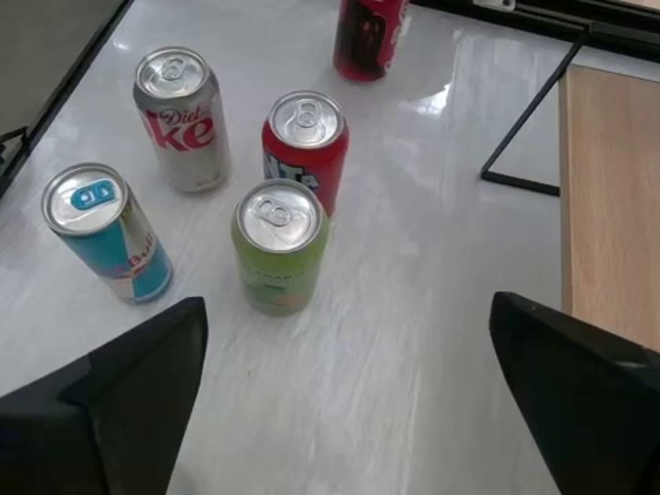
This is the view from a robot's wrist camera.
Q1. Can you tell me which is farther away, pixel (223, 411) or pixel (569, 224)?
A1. Pixel (223, 411) is farther.

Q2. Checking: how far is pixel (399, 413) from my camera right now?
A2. The depth is 365 millimeters.

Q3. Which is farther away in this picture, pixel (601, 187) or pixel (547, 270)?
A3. Pixel (547, 270), I'd say.

